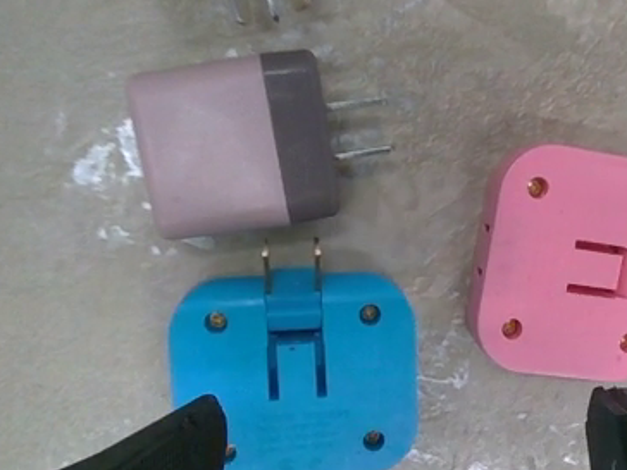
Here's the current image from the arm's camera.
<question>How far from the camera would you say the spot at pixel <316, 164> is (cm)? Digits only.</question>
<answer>18.2</answer>
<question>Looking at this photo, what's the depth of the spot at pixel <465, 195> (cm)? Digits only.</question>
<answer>21.0</answer>
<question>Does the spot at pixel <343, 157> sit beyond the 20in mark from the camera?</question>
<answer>nope</answer>
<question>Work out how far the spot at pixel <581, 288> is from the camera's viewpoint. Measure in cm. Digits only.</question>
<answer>20.1</answer>
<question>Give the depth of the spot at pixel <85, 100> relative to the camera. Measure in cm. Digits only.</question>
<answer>20.6</answer>
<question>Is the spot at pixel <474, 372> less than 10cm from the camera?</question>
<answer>nope</answer>
